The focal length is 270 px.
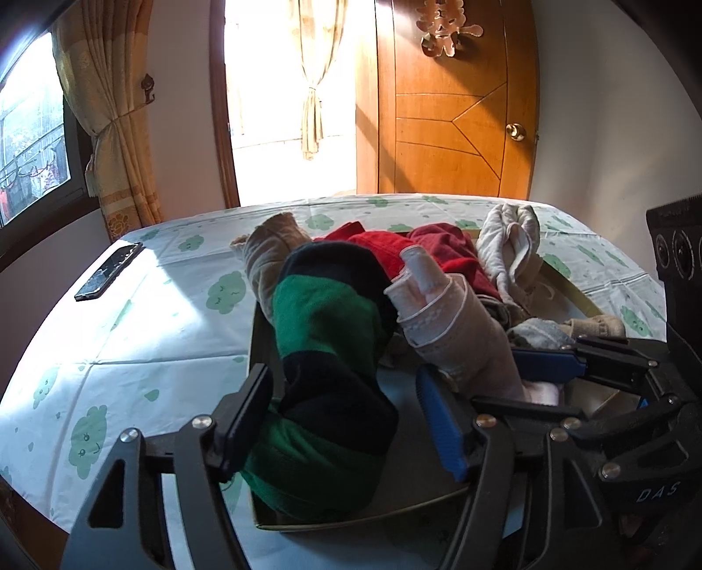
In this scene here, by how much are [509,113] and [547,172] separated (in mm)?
237

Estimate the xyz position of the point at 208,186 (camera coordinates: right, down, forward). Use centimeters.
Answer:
(-50.0, -42.0, 83.9)

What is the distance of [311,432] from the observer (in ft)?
0.258

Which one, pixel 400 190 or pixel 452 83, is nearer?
pixel 452 83

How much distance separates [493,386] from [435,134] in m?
1.083

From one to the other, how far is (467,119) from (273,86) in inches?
83.52

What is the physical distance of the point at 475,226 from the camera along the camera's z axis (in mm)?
375

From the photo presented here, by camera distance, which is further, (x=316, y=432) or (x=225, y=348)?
(x=225, y=348)

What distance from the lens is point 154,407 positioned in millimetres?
138

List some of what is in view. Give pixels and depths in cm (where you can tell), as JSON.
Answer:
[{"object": "dark phone", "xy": [109, 272]}, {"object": "bed", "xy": [131, 333], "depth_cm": 19.6}]

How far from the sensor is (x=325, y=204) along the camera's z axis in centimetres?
45.2

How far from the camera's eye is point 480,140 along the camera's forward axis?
0.742 meters

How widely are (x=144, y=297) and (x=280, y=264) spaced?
0.204 m

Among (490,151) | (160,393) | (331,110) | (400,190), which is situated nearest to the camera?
(160,393)

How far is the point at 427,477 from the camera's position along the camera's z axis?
0.107 m

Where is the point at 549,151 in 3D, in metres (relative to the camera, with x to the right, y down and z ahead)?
(0.691, -0.496, 0.595)

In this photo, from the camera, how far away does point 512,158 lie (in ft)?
2.233

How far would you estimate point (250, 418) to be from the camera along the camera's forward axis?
0.077 metres
